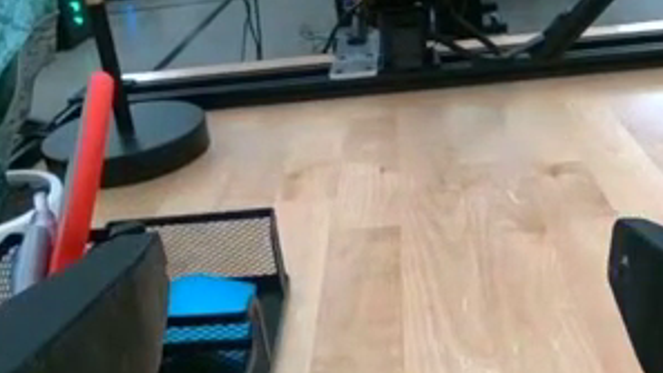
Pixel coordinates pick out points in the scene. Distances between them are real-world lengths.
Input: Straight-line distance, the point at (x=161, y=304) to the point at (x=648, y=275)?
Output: 0.066 m
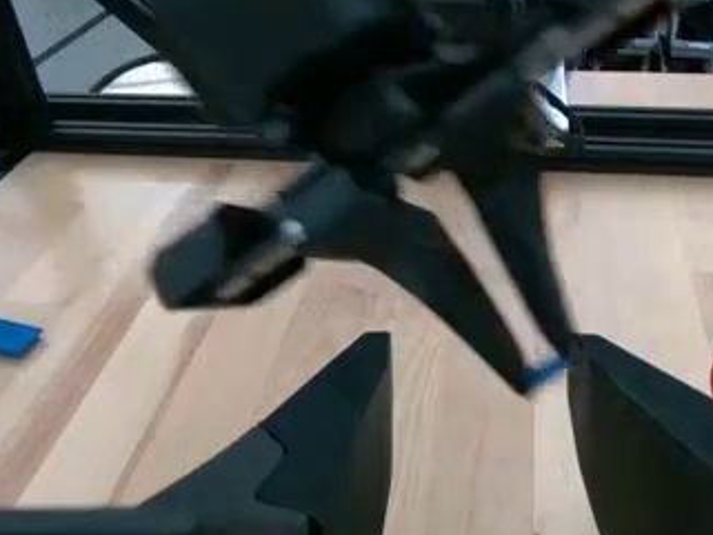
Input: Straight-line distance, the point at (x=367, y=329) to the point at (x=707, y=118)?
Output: 0.323 m
